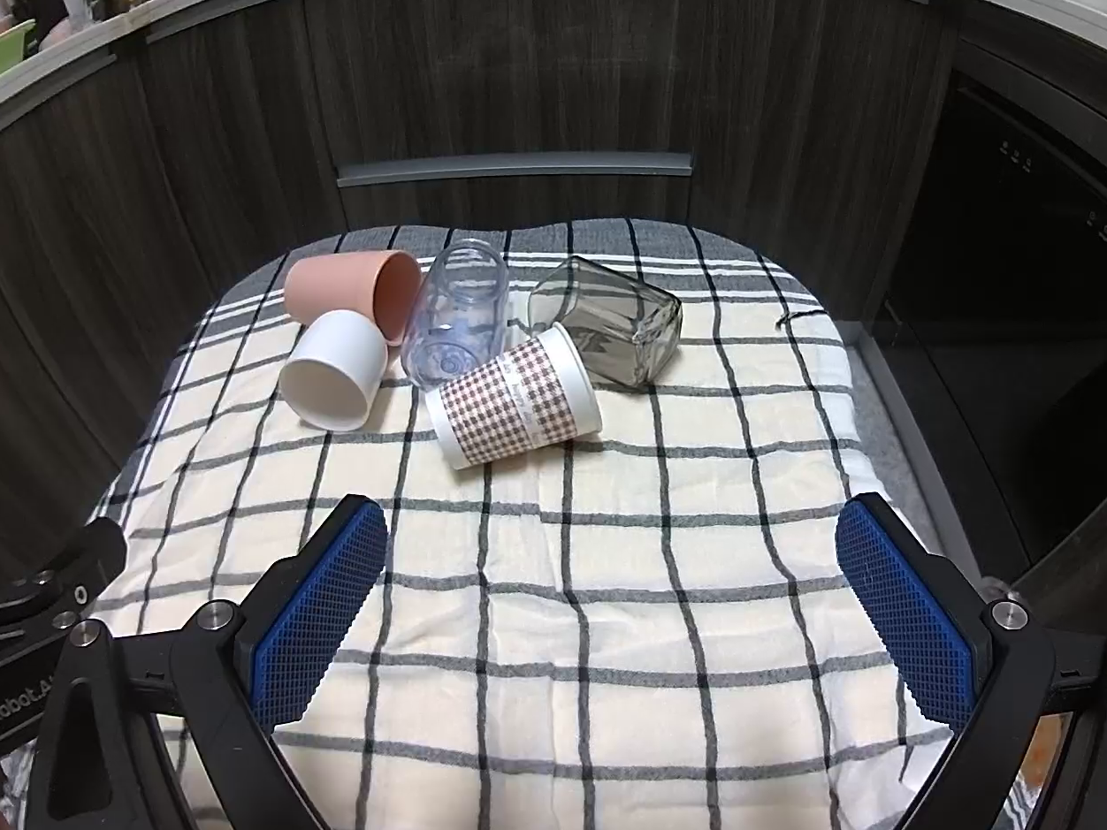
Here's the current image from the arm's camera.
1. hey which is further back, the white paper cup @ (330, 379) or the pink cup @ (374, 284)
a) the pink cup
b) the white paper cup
a)
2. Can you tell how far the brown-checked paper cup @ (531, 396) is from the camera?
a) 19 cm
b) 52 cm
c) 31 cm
c)
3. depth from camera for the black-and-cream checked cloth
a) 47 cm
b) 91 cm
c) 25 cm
c)
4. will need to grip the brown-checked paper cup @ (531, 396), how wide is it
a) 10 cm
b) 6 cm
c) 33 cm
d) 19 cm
b)
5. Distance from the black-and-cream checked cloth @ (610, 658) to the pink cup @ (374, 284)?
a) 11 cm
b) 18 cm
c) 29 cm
c)
